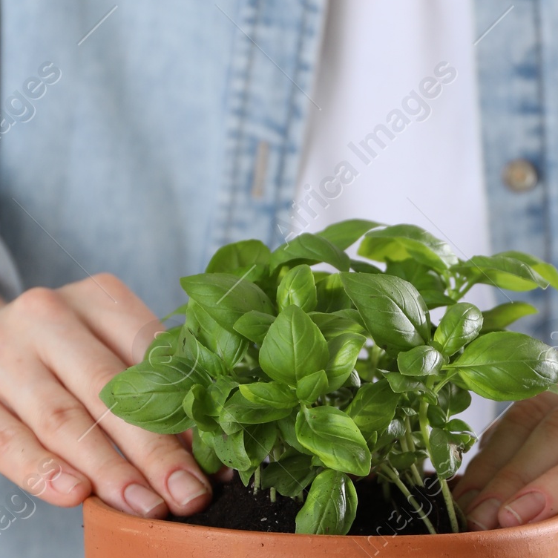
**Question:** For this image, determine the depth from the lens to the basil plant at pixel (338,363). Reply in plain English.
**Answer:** Relative to the camera, the basil plant at pixel (338,363) sits at a depth of 66.0 cm.

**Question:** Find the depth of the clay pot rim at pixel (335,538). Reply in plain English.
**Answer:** From the lens, the clay pot rim at pixel (335,538) is about 66.0 cm away.

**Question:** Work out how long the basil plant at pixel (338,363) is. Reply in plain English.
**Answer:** Along its longest axis, the basil plant at pixel (338,363) measures 16.0 cm.

